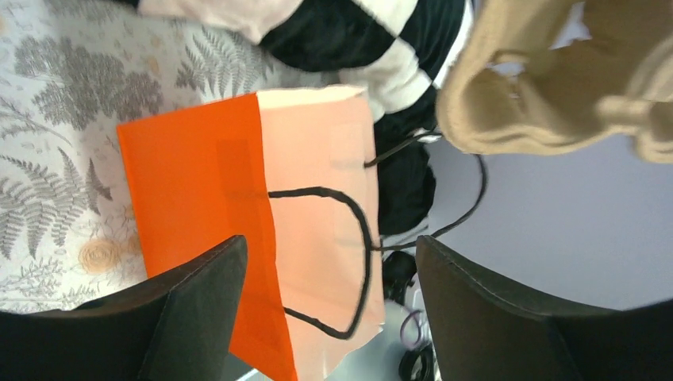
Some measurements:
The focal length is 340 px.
- Estimate, in the real 3D scene, the distance from the surface at column 36, row 108 to the surface at column 105, row 15. Reply in plain English.
- Going straight from the surface at column 36, row 108 to the surface at column 105, row 15 covers 12.2 cm.
- Give an estimate of the distance between the surface at column 535, row 281 and the surface at column 423, row 90. Reply in plain English.
- The 3D distance between the surface at column 535, row 281 and the surface at column 423, row 90 comes to 51.4 cm.
- Tell me if the surface at column 423, row 90 is nearer to the camera than 41 cm.
- no
- Could you estimate how far the surface at column 503, row 157 is from the camera? Reply in plain English.
- The surface at column 503, row 157 is at a depth of 75.4 cm.
- Give the depth of the surface at column 394, row 55 relative to the camera. Reply in plain English.
- The depth of the surface at column 394, row 55 is 49.1 cm.
- The surface at column 36, row 108 further away than the surface at column 535, row 281?
- no
- Depth of the surface at column 105, row 15 from the viewer? Reply in plain English.
- The distance from the camera to the surface at column 105, row 15 is 36.3 cm.
- Give me the depth of the surface at column 192, row 84. Reply in plain English.
- The distance between the lens and the surface at column 192, row 84 is 43.6 cm.
